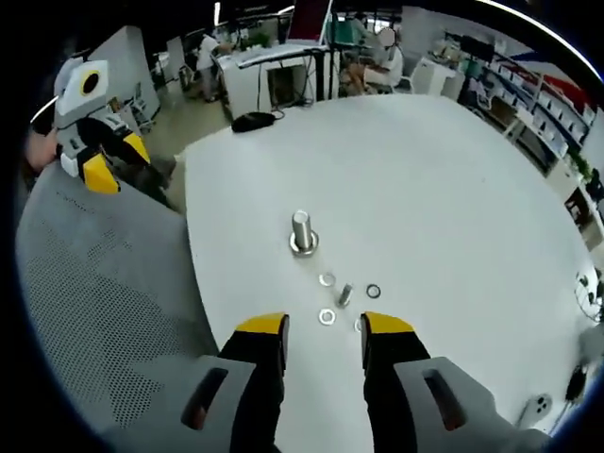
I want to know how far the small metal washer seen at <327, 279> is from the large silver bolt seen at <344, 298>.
5 centimetres
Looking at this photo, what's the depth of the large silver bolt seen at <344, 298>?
19 centimetres
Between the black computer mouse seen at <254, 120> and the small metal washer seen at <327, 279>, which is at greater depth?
The black computer mouse
